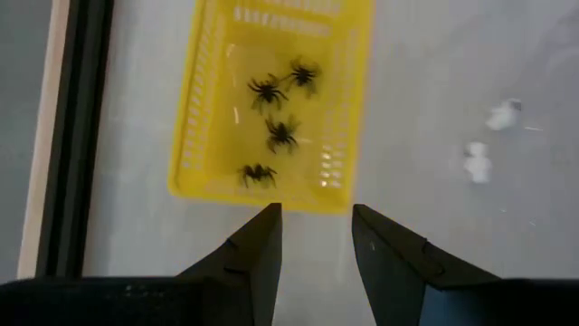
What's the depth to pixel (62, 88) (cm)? 20.9cm
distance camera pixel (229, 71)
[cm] 23.1cm
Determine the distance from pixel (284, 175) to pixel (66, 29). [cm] 19.2cm
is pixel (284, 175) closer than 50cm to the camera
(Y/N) Y
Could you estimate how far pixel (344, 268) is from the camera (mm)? 245mm
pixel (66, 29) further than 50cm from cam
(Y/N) N
